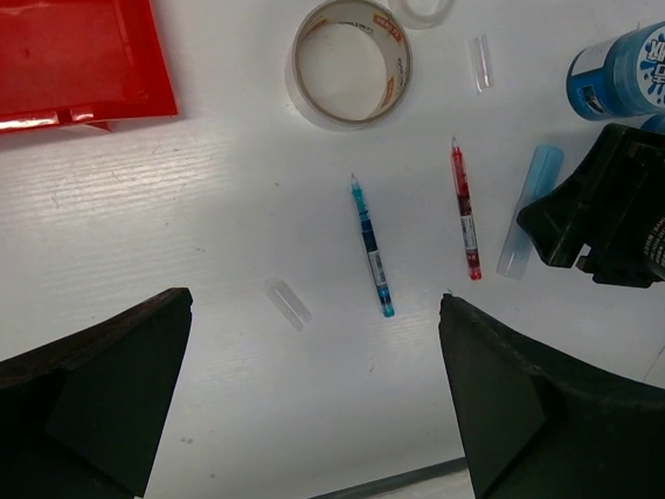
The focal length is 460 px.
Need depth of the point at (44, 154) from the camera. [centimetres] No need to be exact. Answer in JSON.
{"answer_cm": 32}
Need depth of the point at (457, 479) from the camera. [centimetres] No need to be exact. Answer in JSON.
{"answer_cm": 43}
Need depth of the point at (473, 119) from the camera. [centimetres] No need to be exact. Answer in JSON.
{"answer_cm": 38}
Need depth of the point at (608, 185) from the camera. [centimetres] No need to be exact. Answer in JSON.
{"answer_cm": 29}
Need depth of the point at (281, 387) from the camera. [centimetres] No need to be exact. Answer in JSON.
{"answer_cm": 39}
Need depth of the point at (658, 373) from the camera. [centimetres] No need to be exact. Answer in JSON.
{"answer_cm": 47}
